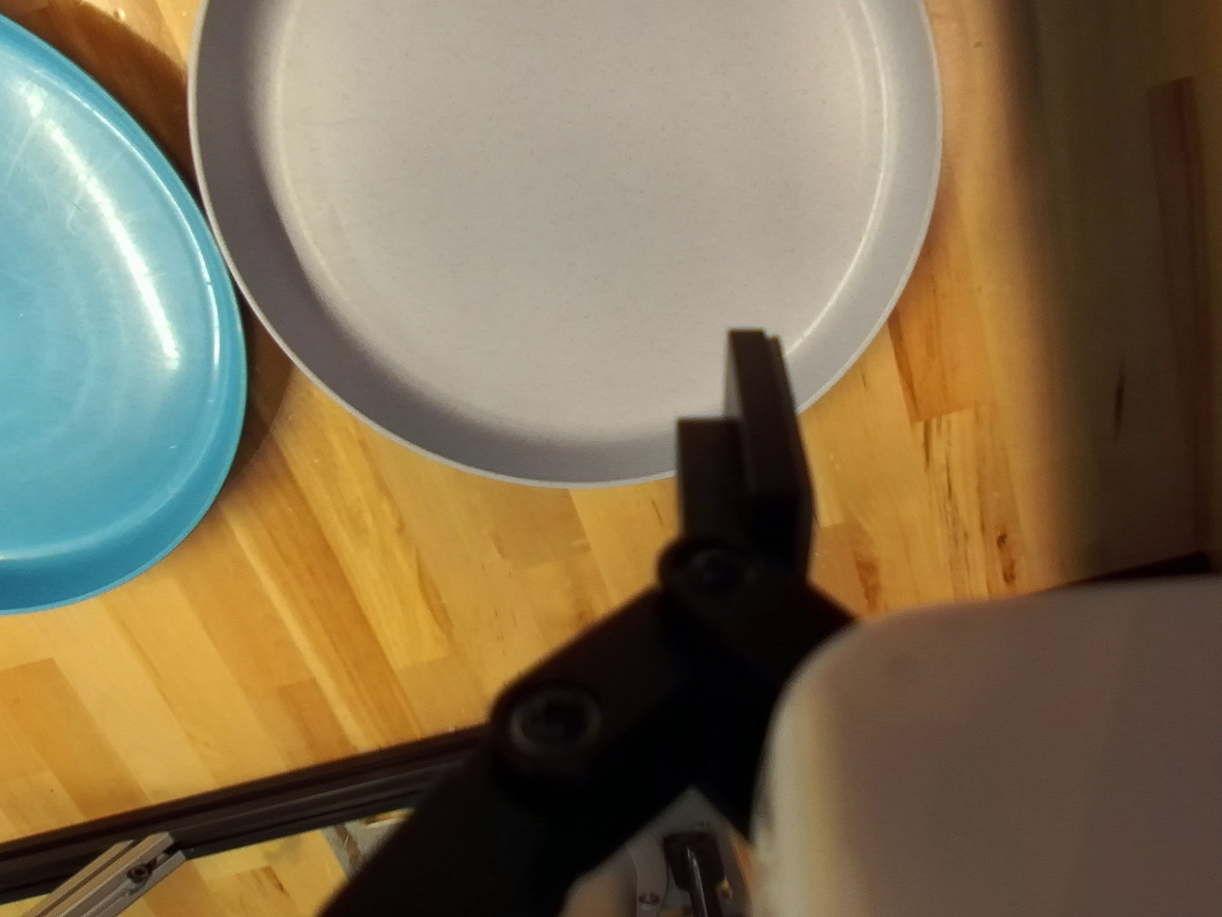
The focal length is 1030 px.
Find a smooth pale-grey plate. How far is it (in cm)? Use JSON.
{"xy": [565, 91], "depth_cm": 35.7}
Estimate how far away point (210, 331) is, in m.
0.391
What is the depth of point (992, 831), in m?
0.064
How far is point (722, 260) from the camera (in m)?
0.382
